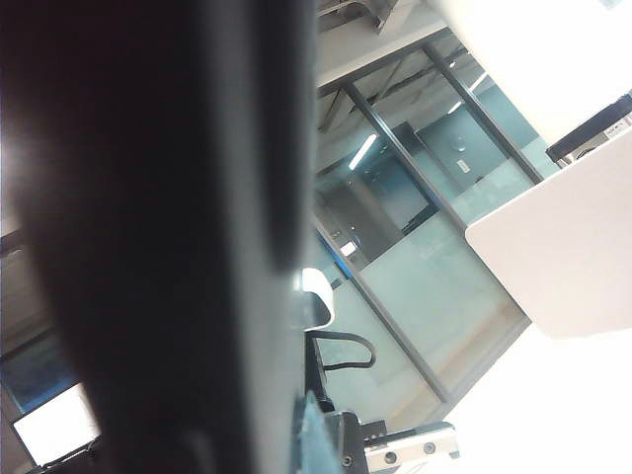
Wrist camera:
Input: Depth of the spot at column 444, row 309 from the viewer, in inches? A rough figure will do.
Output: Somewhere near 145 in.
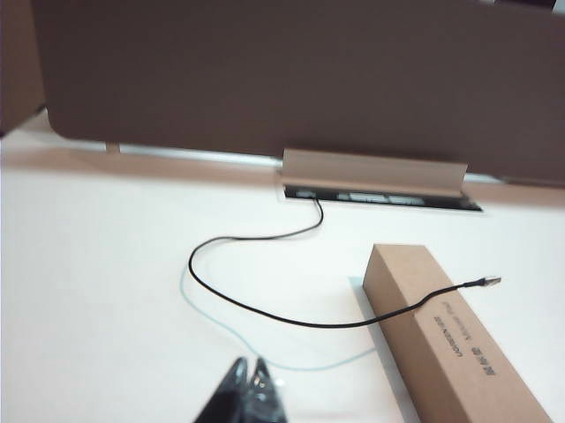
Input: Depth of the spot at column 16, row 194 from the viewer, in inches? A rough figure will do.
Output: Somewhere near 23 in.
